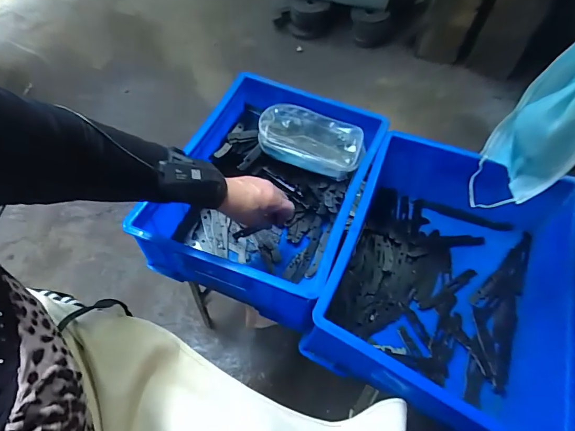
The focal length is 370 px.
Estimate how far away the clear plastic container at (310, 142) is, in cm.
69.9
